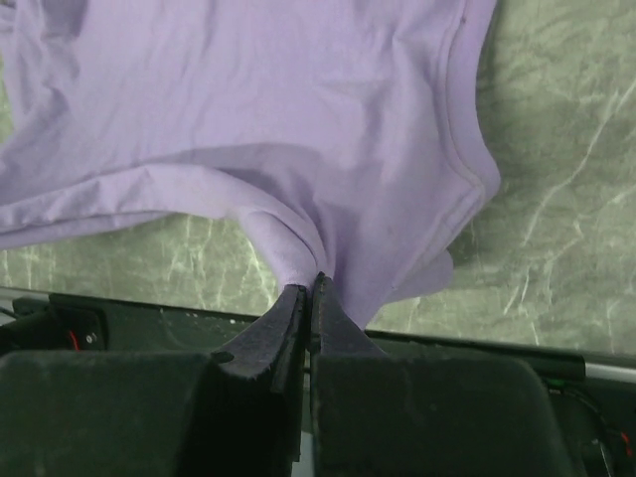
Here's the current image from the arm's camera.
Quick one: depth of the spot at pixel (610, 256)? Reply in plain English.
Answer: I'd estimate 260mm.
So how far is the spot at pixel (610, 256) from the spot at pixel (534, 155)? Reply in plain English.
Answer: About 85mm, straight-line.
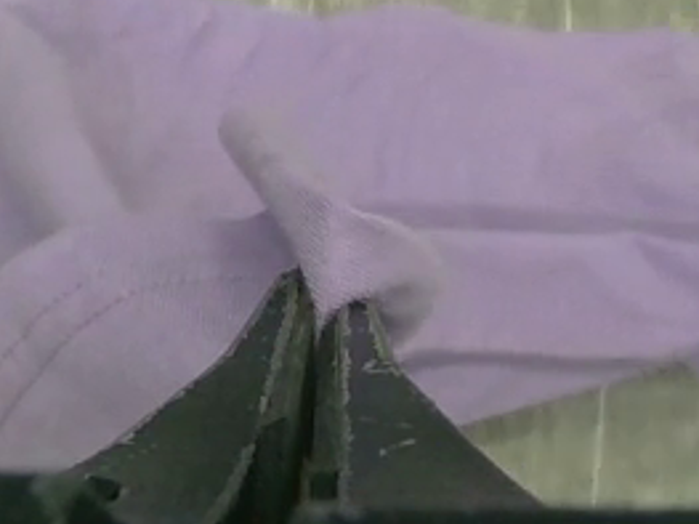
Quick one: depth of the spot at pixel (150, 456)? Reply in plain English.
Answer: I'd estimate 85mm.
So how far is the spot at pixel (150, 456) from the spot at pixel (546, 437)? Reply in plain English.
Answer: About 488mm, straight-line.
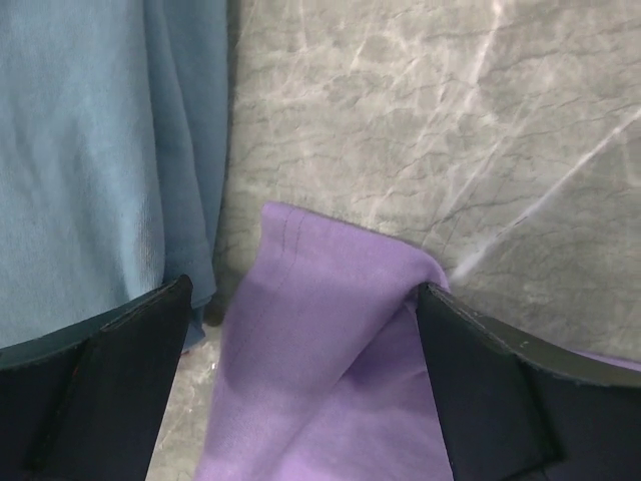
Quick one: depth of the spot at pixel (247, 150)? Reply in plain English.
Answer: I'd estimate 175mm.
So how far is the spot at pixel (247, 150) from the spot at pixel (276, 432)? Reply in plain English.
Answer: About 121mm, straight-line.
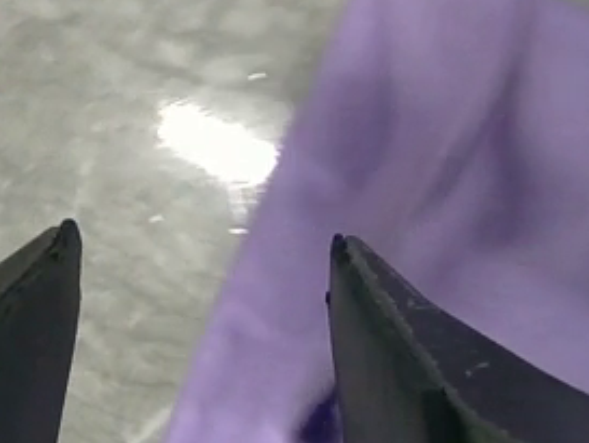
Quick one: depth of the spot at pixel (31, 292)? Reply in plain English.
Answer: I'd estimate 114mm.
So how far is the spot at pixel (242, 137) from the spot at pixel (562, 115)? Reply in plain English.
Answer: About 74mm, straight-line.
